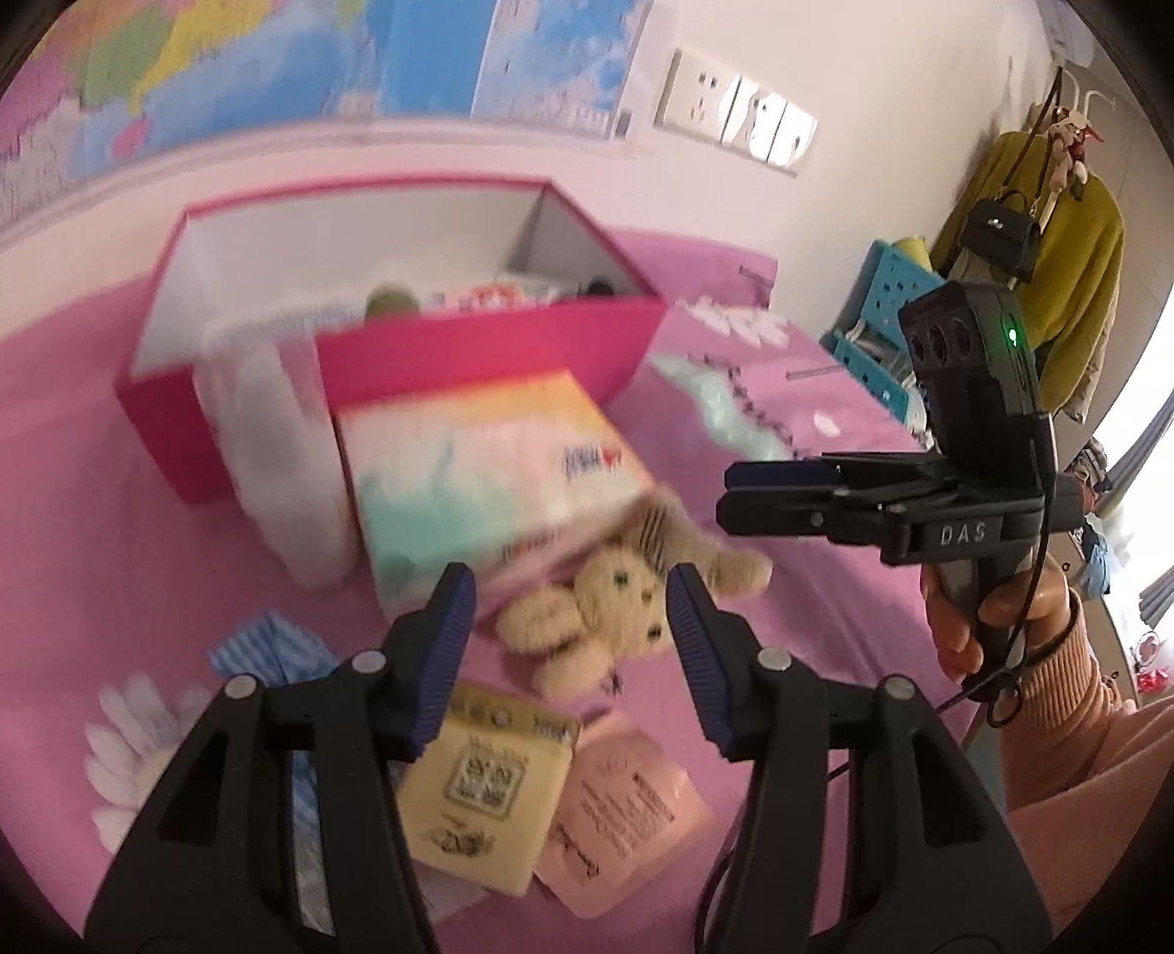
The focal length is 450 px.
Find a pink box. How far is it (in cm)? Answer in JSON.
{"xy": [242, 263], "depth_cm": 24.1}
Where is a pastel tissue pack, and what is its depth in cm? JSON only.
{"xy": [503, 478], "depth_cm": 17.8}
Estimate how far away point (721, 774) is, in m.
0.16
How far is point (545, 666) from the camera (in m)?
0.17
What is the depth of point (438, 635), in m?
0.08
